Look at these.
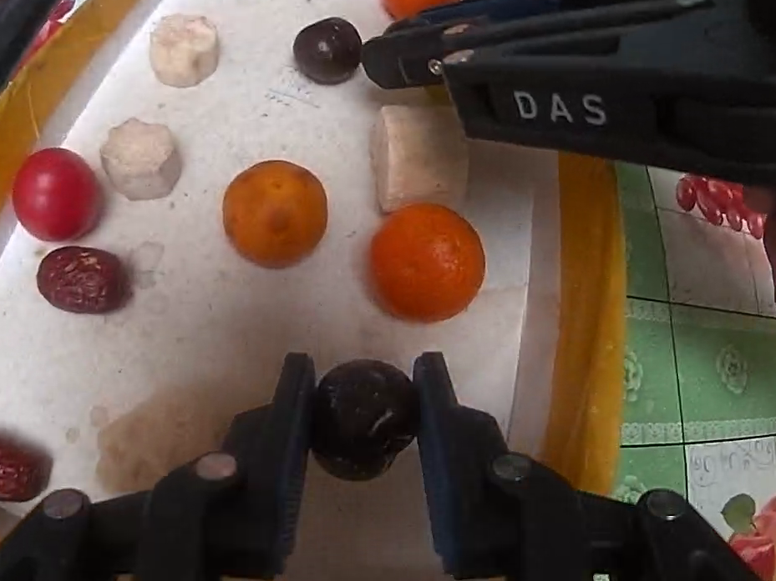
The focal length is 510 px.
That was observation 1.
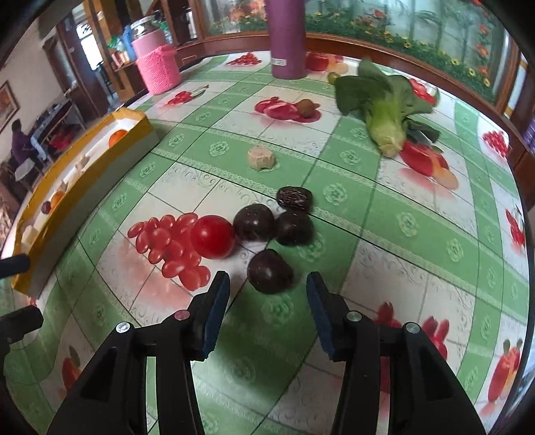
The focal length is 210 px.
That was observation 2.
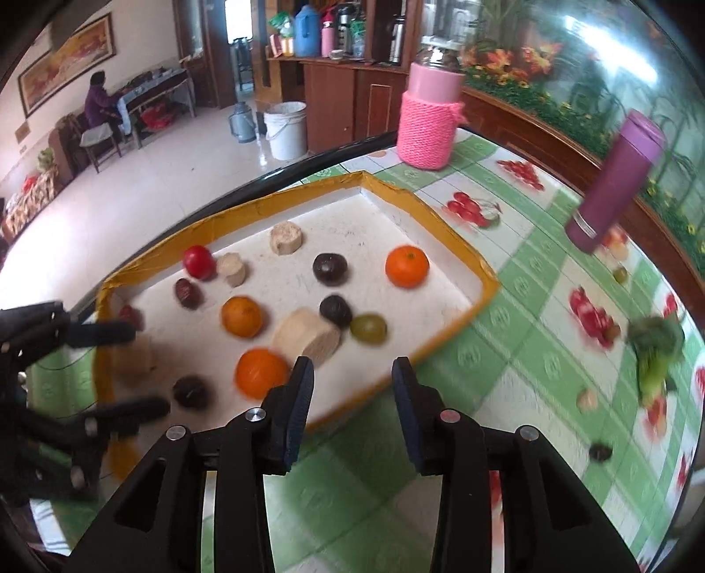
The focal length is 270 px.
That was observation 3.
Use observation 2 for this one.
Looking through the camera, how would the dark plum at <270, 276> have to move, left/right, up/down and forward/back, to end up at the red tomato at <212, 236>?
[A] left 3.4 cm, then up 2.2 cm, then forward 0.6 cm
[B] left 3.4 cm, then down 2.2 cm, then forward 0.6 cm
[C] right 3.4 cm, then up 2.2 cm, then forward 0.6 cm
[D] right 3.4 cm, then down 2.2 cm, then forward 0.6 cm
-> [A]
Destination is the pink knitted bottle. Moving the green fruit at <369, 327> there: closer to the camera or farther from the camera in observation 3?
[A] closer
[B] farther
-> [B]
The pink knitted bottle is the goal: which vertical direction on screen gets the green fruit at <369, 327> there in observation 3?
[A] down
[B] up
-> [B]
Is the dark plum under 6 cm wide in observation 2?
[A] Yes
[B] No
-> [A]
